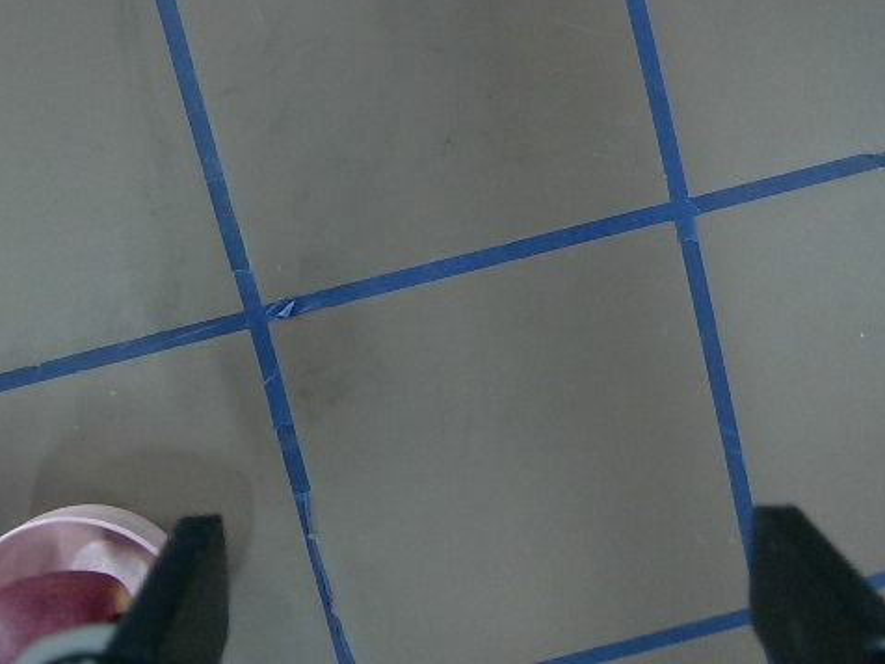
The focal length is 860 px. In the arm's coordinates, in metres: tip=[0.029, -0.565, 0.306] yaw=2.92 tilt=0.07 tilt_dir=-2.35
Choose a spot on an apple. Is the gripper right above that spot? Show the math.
Apple: at (49, 603)
Where the gripper would land: (424, 305)
Error right in the picture: about -0.184 m
Error up in the picture: about -0.131 m
Picture right, in the arm's axes = (cos(yaw), sin(yaw)) = (cos(2.92), sin(2.92)) = (-0.976, 0.220)
Picture up, in the arm's axes = (-sin(yaw), cos(yaw)) = (-0.220, -0.976)
Move = error right * picture right + error up * picture up = -0.184 * (-0.976, 0.220) + (-0.131) * (-0.220, -0.976) = (0.208, 0.087) m
New position = tip + move = (0.029, -0.565) + (0.208, 0.087) = (0.237, -0.478) m
Length of the move = sqrt(0.208^2 + 0.087^2) = 0.225 m
Lined up (within 0.02 m)? 0.225 >= 0.02, so no
